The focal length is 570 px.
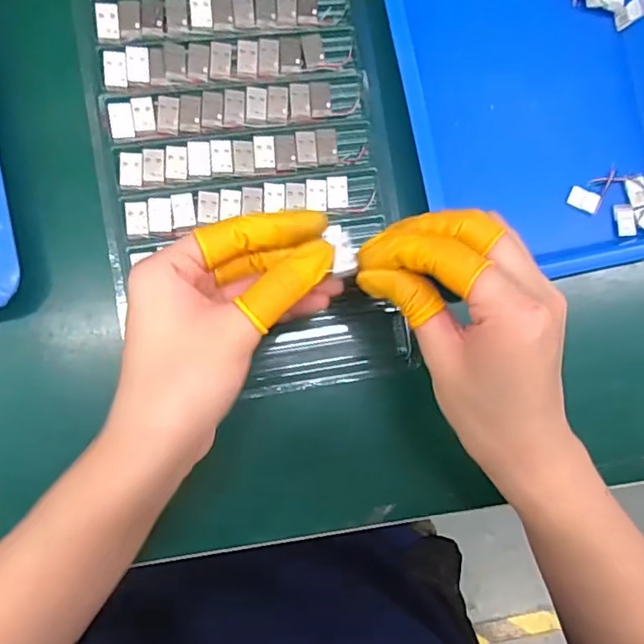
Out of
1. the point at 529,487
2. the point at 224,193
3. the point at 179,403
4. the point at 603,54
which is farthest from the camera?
the point at 603,54

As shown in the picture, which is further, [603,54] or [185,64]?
[603,54]

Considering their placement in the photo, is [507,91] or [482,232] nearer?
[482,232]

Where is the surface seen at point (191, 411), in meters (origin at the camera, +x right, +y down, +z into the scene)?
(-0.053, 0.036, 0.232)

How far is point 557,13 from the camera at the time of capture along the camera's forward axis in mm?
366

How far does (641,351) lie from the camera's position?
1.187 feet

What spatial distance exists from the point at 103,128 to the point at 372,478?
0.25 m

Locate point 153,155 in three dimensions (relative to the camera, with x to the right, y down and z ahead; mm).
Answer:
(-94, -93, 328)

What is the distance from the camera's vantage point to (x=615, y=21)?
36.6 centimetres

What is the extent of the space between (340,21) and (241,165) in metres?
0.11

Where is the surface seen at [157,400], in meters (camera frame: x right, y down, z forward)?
(-0.065, 0.031, 0.227)

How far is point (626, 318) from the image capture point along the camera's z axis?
362 mm

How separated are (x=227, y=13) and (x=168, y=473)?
260 millimetres

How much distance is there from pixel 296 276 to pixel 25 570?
6.58 inches

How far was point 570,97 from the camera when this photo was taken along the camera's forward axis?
0.37 m

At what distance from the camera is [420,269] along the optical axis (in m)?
0.24

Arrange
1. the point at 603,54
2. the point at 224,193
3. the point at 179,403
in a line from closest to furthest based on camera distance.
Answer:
1. the point at 179,403
2. the point at 224,193
3. the point at 603,54

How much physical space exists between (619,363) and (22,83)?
15.48 inches

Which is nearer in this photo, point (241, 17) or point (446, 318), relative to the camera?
point (446, 318)

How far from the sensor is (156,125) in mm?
330

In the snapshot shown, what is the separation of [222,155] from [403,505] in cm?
22.9

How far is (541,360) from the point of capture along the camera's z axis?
228 millimetres

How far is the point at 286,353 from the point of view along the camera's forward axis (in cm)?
34.1
